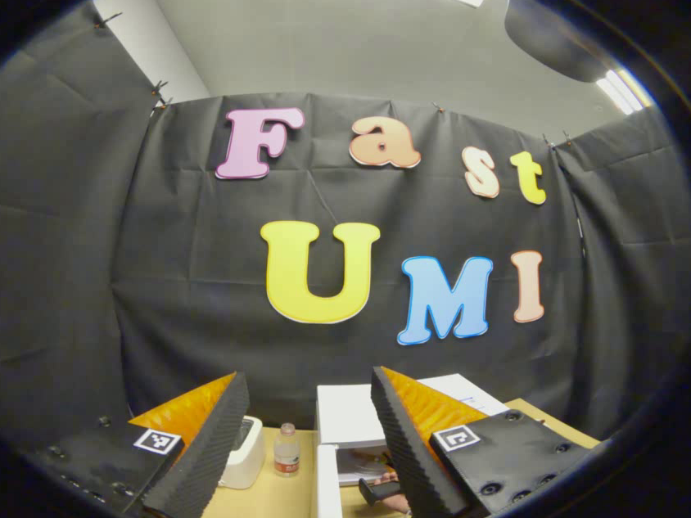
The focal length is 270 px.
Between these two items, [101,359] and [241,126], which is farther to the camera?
[241,126]

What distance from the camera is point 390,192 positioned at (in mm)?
842

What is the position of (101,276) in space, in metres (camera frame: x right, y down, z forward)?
(-0.733, 0.064, 0.538)

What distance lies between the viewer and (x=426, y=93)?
1950 millimetres

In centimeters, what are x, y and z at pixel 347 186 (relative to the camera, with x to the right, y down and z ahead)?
(1.1, -26.6, 82.7)

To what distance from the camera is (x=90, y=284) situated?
487mm

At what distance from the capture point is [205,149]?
2.476 ft

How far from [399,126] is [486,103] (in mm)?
1992

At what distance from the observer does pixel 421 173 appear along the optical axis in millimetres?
872

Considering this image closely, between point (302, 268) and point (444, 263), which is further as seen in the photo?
point (444, 263)

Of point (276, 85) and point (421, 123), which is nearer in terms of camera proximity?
point (421, 123)

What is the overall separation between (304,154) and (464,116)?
2.687 ft

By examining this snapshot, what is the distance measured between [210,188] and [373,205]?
536mm

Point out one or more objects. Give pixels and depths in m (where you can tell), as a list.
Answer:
- small bottle [286,450]: 0.428 m
- wooden table [276,513]
- white appliance [243,452]
- microwave [350,415]: 0.490 m

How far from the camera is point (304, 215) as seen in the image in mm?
791

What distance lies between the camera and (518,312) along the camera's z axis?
2.780 ft

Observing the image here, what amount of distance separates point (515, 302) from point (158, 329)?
1.26 metres

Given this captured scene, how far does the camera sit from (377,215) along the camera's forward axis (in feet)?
2.71
